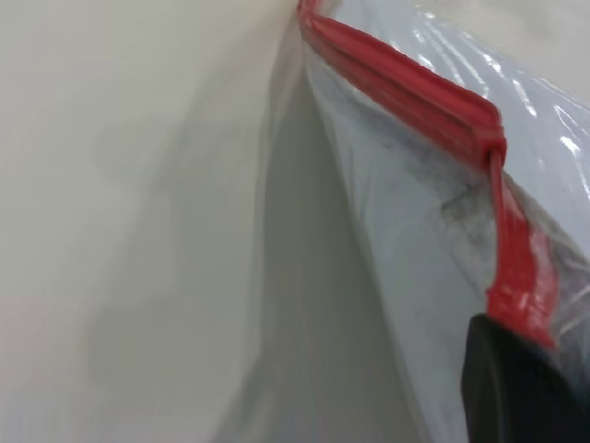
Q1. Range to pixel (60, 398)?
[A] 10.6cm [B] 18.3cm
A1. B

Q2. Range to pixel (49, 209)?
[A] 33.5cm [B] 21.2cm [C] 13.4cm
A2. B

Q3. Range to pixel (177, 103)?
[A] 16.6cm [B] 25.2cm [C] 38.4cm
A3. B

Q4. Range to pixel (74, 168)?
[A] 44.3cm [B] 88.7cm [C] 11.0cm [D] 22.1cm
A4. D

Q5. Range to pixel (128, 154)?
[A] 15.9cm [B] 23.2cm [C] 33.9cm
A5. B

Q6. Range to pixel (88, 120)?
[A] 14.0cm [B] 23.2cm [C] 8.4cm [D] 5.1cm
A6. B

